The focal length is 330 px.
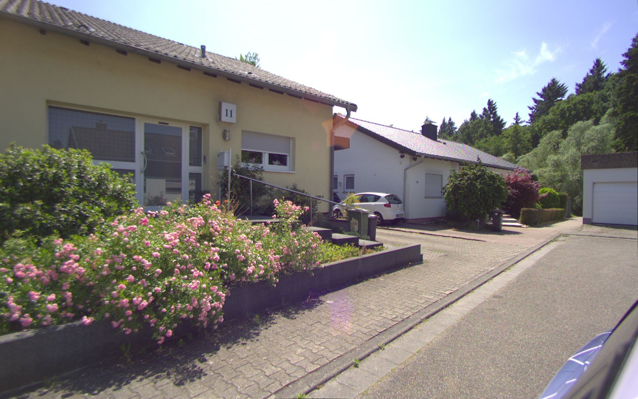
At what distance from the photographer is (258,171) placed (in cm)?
842

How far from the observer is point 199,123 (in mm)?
7821

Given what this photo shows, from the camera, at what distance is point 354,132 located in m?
20.4

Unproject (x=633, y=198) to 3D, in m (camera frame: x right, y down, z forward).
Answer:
(15.79, 0.13, 16.32)

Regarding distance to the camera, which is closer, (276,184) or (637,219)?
(276,184)

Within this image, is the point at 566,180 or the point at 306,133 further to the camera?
the point at 566,180

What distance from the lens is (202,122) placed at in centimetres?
775

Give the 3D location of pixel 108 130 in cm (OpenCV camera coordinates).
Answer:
(-425, -130, 678)

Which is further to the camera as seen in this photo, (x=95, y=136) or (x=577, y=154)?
(x=577, y=154)

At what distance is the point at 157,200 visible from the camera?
737 cm

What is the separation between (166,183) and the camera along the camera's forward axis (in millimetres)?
7551

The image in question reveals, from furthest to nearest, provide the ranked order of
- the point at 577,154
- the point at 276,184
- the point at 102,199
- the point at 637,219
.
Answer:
the point at 577,154
the point at 637,219
the point at 276,184
the point at 102,199

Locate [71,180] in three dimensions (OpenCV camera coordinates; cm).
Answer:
(-280, -16, 379)

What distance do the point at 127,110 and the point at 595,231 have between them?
60.8ft

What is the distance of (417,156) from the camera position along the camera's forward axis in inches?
693

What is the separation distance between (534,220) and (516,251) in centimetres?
1078

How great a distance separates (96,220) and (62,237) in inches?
13.7

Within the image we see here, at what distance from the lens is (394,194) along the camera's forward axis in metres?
16.5

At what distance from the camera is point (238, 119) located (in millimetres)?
8231

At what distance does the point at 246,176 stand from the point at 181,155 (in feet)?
5.34

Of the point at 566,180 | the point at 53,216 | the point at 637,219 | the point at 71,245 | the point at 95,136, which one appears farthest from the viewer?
the point at 566,180

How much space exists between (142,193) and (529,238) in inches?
506

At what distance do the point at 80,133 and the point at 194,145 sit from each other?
226 cm
